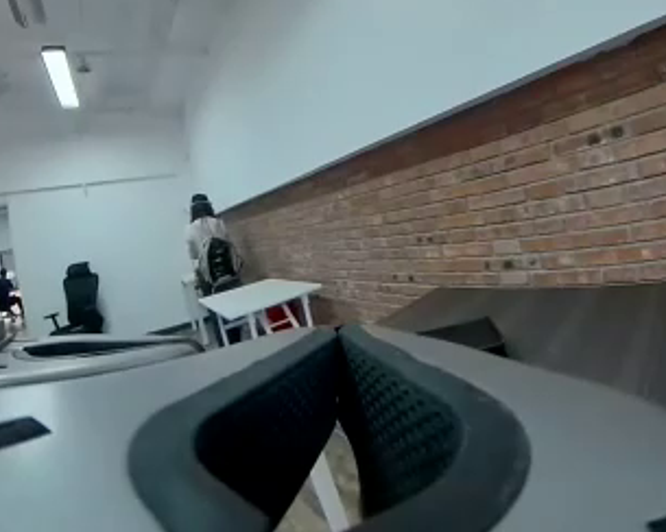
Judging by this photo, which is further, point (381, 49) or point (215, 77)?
point (215, 77)

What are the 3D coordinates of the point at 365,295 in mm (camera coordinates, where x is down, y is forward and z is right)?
(162, 1836, 176)

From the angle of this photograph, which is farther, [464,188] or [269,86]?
[269,86]

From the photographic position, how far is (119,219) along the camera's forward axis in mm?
3486

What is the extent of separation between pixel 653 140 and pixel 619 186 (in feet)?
0.531

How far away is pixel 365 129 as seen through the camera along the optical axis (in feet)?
4.239

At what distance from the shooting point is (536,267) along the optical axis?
1.025m

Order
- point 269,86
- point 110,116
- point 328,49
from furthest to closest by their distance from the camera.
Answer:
point 110,116
point 269,86
point 328,49

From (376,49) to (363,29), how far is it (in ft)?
0.406

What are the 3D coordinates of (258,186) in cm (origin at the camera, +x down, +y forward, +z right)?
(-55.5, 230.1, -54.2)

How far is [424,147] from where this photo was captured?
1233 millimetres

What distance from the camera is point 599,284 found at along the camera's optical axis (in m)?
0.870

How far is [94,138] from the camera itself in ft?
10.890

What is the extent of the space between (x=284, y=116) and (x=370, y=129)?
75.2cm

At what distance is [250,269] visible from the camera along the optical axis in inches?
127.43

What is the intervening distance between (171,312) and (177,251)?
0.712 meters

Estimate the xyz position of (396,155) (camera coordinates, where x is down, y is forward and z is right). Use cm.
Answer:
(-47.5, 137.0, 28.1)

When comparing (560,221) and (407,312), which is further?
(407,312)

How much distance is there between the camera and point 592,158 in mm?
764

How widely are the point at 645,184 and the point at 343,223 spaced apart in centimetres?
139.5

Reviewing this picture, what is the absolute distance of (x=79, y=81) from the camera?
2485mm

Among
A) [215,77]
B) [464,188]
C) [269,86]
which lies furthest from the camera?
[215,77]

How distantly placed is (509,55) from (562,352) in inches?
31.00
